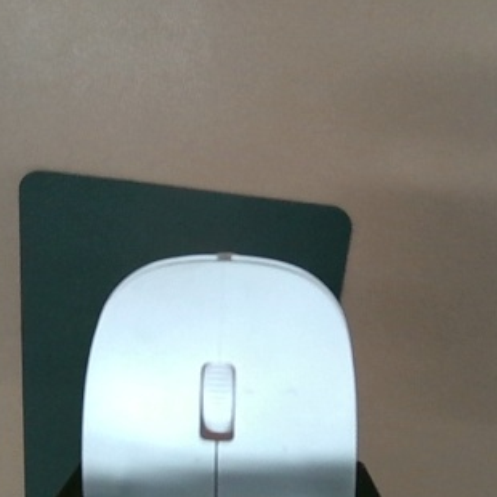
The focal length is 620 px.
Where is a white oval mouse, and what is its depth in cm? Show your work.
Pixel: (218, 412)
Edge pixels: (84, 453), (355, 453)
Span in the image = 355 - 84 = 271 px
True span ≈ 5.6 cm
Depth = focal length · true span / span in the image = 620 · 5.6 / 271 = 12.8 cm
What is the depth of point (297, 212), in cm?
29.6
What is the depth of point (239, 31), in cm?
27.3
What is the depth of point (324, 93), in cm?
27.9
